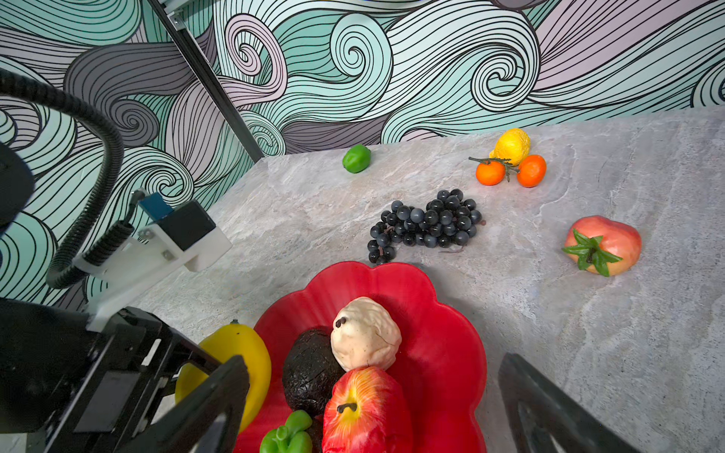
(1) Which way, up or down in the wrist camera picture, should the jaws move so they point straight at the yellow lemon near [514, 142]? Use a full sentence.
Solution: To line up on the yellow lemon near [514, 142], the camera view shows the gripper should go up.
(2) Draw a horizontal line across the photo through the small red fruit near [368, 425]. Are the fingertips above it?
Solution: Yes.
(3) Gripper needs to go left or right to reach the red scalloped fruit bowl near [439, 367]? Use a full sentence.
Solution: To grasp the red scalloped fruit bowl, the jaws have to slide right.
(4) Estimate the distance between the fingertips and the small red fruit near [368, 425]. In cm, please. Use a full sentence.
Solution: The small red fruit near [368, 425] sits 12.2 centimetres from the gripper's fingertips.
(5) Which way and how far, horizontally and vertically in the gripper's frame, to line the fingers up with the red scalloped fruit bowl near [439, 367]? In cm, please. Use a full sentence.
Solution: Aligning the claw with the red scalloped fruit bowl near [439, 367] in the tool frame takes 6.5 centimetres right and 13.3 centimetres down.
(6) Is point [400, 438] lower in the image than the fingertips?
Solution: Yes.
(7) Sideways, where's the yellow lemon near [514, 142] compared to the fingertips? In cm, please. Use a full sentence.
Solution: Centering the tool tip on the yellow lemon near [514, 142] calls for a sideways translation of 22.6 centimetres right.
